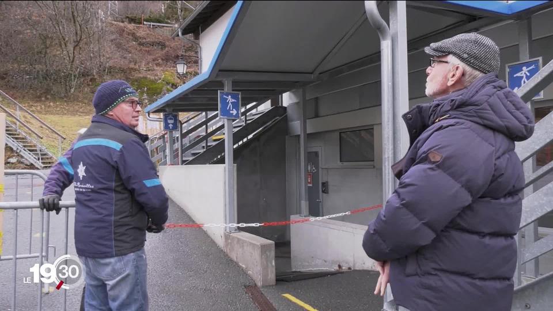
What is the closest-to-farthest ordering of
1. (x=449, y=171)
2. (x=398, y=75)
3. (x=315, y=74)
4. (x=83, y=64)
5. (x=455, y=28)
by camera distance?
(x=449, y=171)
(x=398, y=75)
(x=83, y=64)
(x=315, y=74)
(x=455, y=28)

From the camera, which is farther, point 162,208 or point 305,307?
point 305,307

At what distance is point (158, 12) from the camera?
5.16 feet

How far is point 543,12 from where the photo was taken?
494 cm

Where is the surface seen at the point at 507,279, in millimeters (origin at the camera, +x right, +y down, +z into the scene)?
(990, 533, 1714)

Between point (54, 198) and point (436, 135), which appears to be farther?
point (54, 198)

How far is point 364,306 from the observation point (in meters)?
4.74

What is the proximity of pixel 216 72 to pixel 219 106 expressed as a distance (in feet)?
3.98

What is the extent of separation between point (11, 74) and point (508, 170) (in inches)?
126

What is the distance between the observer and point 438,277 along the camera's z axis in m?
1.64

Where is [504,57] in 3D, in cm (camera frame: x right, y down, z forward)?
(317, -136, 556)

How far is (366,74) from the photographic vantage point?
26.3 ft

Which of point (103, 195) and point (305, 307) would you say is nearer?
point (103, 195)

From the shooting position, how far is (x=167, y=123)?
9.94m

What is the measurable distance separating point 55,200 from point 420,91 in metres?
5.80

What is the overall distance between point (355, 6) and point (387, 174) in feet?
3.38

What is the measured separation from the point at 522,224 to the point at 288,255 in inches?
299

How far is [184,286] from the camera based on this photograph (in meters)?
5.05

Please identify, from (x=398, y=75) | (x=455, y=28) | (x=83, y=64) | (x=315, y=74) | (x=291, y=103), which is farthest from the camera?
(x=291, y=103)

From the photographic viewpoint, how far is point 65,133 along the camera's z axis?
4664 millimetres

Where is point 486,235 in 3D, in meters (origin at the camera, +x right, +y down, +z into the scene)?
(0.86, 0.33, 1.64)

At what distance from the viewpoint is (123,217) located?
2.41 metres

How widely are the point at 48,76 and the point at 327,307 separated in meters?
3.76
